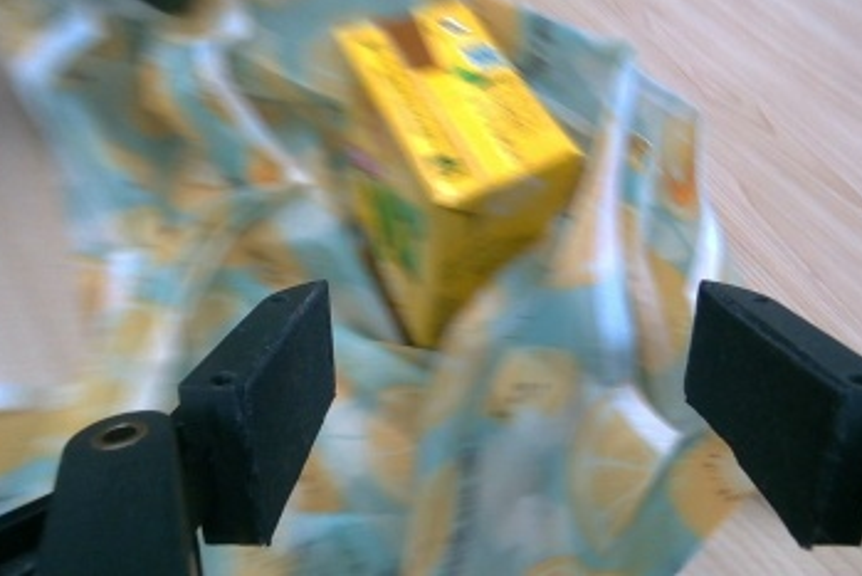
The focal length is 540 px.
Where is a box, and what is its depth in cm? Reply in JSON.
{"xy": [465, 159], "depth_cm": 12.8}
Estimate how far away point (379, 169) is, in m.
0.16
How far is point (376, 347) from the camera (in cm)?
20.1
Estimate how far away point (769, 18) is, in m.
0.36
